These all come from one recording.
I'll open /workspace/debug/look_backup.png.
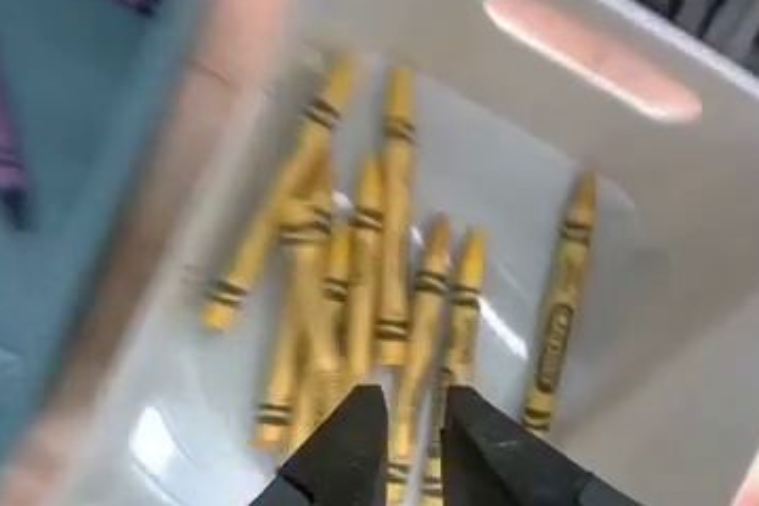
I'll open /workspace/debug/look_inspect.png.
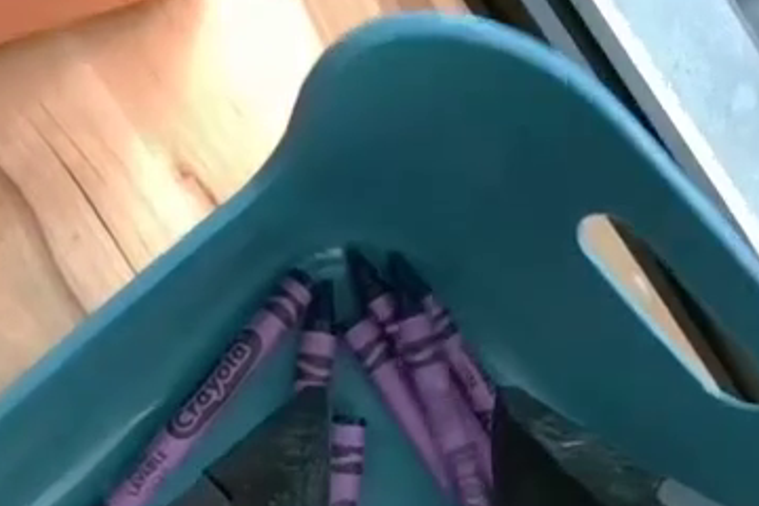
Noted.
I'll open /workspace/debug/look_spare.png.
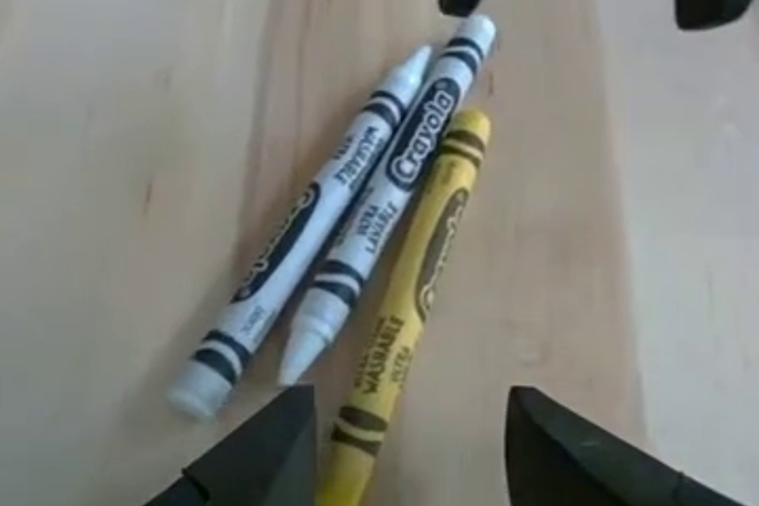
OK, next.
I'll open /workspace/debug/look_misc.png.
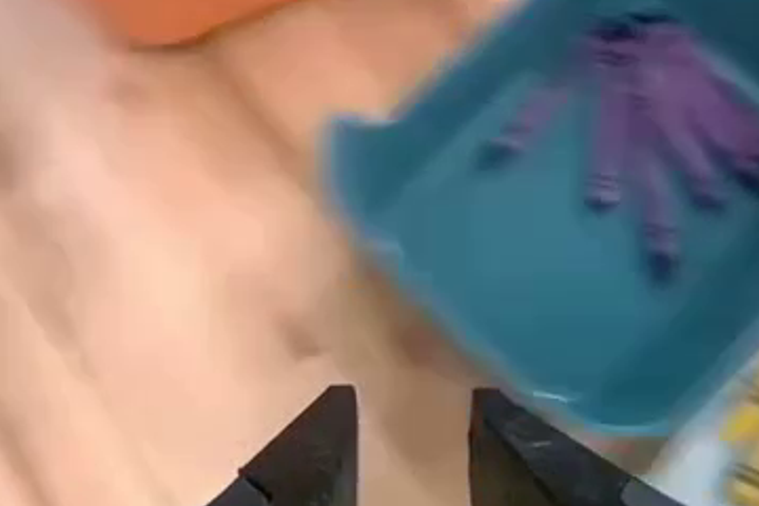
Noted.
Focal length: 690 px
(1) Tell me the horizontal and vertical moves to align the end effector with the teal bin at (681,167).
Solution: Right 12.6 cm, then up 1.1 cm
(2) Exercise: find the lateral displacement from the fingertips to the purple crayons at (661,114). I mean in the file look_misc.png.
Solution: Right 11.9 cm
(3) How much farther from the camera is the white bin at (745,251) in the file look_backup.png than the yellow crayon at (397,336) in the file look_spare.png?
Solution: 5.1 cm
